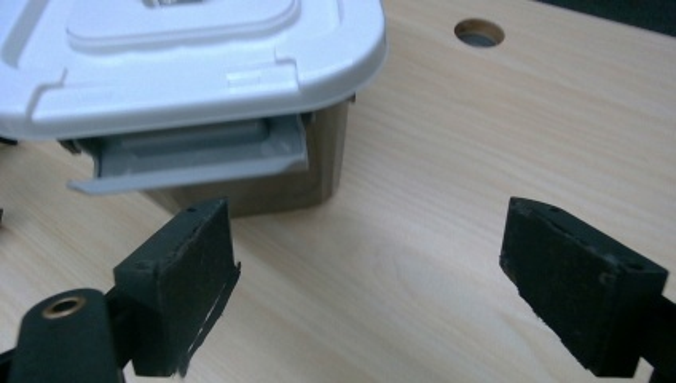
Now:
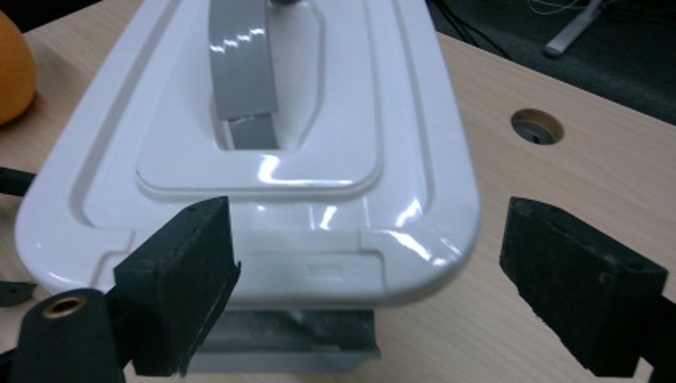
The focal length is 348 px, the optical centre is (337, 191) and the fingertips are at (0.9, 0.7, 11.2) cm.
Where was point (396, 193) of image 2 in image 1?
[313, 26]
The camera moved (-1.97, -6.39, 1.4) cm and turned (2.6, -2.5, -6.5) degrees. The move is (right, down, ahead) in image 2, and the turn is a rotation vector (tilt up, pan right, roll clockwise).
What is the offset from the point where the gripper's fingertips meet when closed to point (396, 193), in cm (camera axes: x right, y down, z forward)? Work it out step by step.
Same point in image 1: (313, 26)
Lens distortion: small
With the camera's turn undone = (313, 26) rotated by (-2.6, 2.5, 6.5) degrees = (346, 44)
Shift in y = 44 − 193 = -149 px
Pixels from centre = 44 − 191 = -147 px
Depth = (focal length × move down − pixels from centre × move ahead) ÷ shift = (348 × (-6.39) − (-147) × 1.4) ÷ (-149) = (-2223.72 − (-205.8)) ÷ (-149) = -2017.92 ÷ (-149) = 13.5 cm
Right of the camera = (x − centre x) × depth ÷ focal length = (396 − 337) × 13.5 ÷ 348 = 2.3 cm
Down from the camera = (y − centre y) × depth ÷ focal length = (193 − 191) × 13.5 ÷ 348 = 0.1 cm
Offset = (right, down, depth) − fingertips = (2.3, 0.1, 13.5) − (0.9, 0.7, 11.2) = (1.4, -0.6, 2.3) cm
If I closed now, would that point be between the fingertips? no
